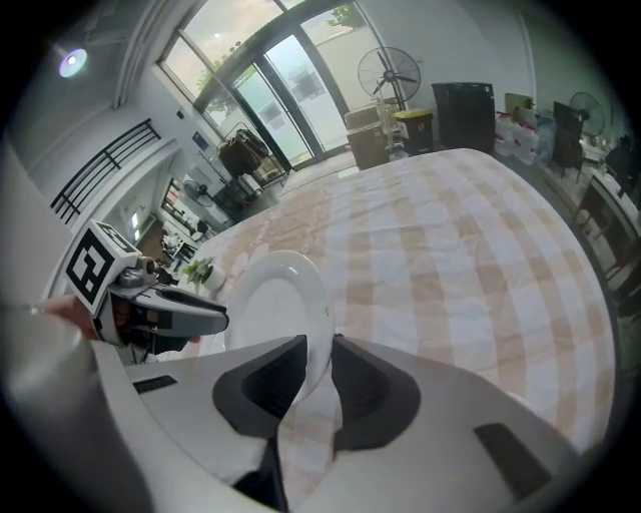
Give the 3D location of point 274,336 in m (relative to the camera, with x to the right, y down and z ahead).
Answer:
(-0.045, 0.073, 0.133)

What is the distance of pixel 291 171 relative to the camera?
9.873ft

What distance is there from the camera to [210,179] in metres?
2.833

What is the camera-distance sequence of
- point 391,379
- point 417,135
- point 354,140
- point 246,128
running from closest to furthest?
1. point 391,379
2. point 417,135
3. point 354,140
4. point 246,128

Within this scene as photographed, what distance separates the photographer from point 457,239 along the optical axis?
139mm

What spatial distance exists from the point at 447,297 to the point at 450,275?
0.081 ft

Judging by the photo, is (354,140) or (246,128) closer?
(354,140)

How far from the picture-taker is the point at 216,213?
3.248 metres

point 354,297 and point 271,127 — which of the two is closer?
point 354,297

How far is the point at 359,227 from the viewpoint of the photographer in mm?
225

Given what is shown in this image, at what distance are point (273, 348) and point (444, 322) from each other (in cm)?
14.3

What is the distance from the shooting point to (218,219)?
3417 millimetres

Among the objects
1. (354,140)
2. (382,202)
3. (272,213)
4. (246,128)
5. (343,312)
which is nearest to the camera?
(343,312)

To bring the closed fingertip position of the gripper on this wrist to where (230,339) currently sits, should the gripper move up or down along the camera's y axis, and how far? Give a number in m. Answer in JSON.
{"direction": "down", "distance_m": 0.037}

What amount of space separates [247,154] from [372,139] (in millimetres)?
2151

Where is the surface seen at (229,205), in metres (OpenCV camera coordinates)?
(-2.177, -1.299, 3.129)

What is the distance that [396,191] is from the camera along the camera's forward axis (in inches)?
9.16

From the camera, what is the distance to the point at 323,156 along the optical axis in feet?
8.712

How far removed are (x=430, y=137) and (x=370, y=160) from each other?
86.8 cm

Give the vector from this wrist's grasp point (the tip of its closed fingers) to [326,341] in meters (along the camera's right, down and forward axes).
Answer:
(0.011, 0.010, 0.002)

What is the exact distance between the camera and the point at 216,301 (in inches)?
12.08

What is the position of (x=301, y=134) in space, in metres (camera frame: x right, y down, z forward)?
(-0.365, -2.363, 2.321)

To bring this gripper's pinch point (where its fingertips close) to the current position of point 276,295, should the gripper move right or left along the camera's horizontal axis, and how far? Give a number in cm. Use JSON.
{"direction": "left", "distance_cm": 3.8}

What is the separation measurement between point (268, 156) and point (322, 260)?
3.359 metres

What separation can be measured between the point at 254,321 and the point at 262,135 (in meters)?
3.501

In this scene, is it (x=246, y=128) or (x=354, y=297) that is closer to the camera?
(x=354, y=297)

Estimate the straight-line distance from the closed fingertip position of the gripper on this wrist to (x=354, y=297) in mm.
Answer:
75
